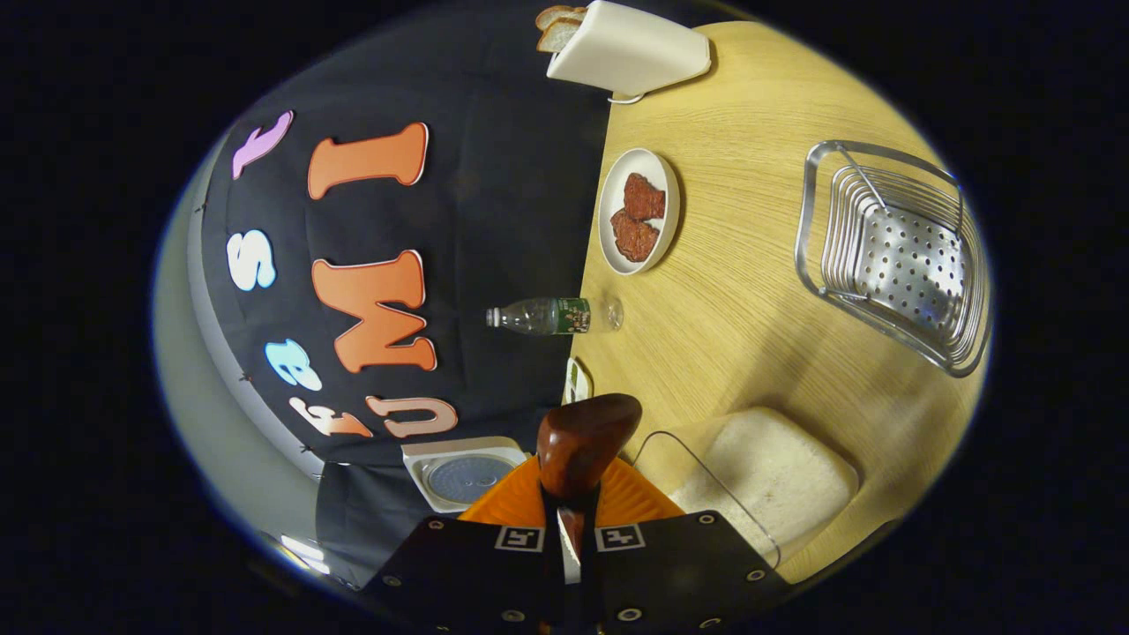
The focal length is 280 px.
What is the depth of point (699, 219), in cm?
26.6
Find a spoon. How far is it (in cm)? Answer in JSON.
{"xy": [586, 441], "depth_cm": 8.3}
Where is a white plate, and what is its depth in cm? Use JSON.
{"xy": [612, 210], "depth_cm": 43.6}
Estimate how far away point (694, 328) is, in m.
0.30
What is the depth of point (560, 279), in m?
0.71
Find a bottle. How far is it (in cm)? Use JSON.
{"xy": [551, 316], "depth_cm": 43.6}
